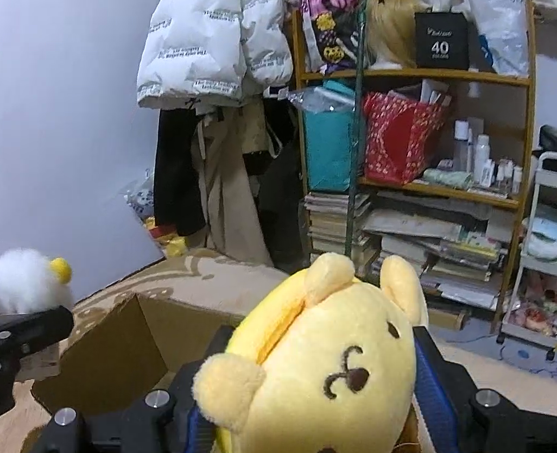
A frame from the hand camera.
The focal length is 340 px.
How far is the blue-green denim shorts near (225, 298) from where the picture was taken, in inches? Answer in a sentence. I can't spot any blue-green denim shorts.
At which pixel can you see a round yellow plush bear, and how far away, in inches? (324, 391), 3.0 inches
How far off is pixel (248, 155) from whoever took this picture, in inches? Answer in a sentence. I'd estimate 44.4 inches.
